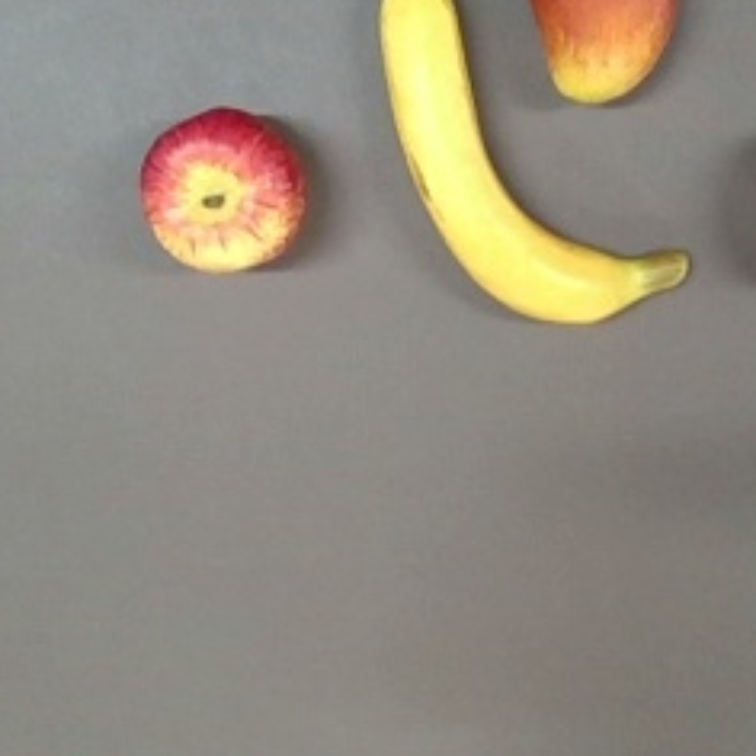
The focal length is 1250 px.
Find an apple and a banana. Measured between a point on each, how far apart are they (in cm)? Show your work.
Apple: pixel (222, 174), depth ≈ 53.6 cm
Banana: pixel (542, 277), depth ≈ 56.4 cm
Difference across the image ≈ 14.7 cm
Depth difference = 56.4 - 53.6 = 2.8 cm
Distance = √(difference across the image² + depth difference²) = √(14.7² + 2.8²) = 15.0 cm
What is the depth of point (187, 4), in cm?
58.1
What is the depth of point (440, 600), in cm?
63.8
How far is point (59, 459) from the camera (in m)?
0.635
